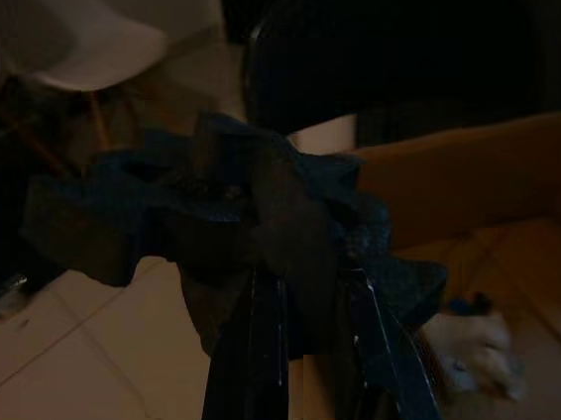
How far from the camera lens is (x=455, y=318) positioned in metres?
0.465

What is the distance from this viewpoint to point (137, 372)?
35.79 inches

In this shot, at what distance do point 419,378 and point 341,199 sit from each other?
0.173 ft

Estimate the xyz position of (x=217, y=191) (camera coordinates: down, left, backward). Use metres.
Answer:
(-0.005, 0.018, -0.115)

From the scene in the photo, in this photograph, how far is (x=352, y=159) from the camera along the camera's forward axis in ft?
0.463

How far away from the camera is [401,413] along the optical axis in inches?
2.44

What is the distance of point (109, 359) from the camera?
94.1 centimetres

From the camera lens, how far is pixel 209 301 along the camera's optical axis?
0.391 feet

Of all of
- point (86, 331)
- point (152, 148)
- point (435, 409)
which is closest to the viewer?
point (435, 409)

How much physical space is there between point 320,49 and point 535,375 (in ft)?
1.454

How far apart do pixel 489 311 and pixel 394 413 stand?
501mm

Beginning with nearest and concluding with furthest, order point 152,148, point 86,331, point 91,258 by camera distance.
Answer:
point 91,258
point 152,148
point 86,331

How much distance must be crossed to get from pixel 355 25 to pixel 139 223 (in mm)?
481

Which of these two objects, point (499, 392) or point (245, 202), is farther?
point (499, 392)

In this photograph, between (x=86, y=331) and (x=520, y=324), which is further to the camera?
(x=86, y=331)

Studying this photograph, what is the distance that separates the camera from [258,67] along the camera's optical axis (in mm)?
483

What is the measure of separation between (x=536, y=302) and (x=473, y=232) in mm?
122

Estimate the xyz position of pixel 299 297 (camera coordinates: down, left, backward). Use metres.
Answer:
(0.020, -0.004, -0.093)

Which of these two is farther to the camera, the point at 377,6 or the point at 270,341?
the point at 377,6

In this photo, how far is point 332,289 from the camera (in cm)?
9.0

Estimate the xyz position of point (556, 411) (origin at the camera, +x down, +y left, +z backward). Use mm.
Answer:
(206, -281, -417)

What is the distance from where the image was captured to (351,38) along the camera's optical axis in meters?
0.503
